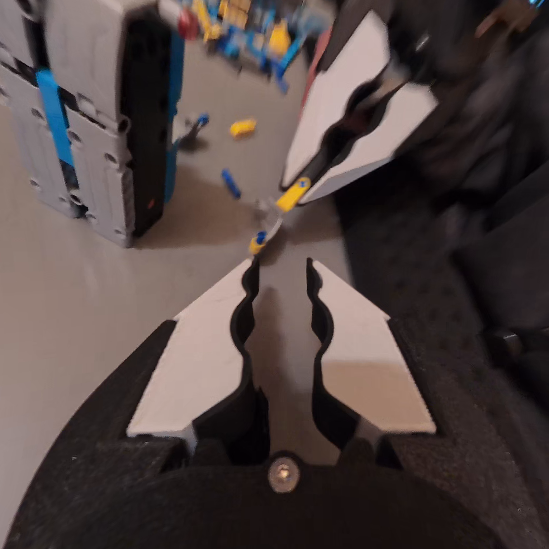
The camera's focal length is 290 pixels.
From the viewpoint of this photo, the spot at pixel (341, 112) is 16.7 cm away.
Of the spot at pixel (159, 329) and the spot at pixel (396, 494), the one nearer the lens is the spot at pixel (396, 494).
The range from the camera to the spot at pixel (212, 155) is 23.8 cm.
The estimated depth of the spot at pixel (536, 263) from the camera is 23.1 cm.
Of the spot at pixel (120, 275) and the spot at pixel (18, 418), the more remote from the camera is the spot at pixel (120, 275).
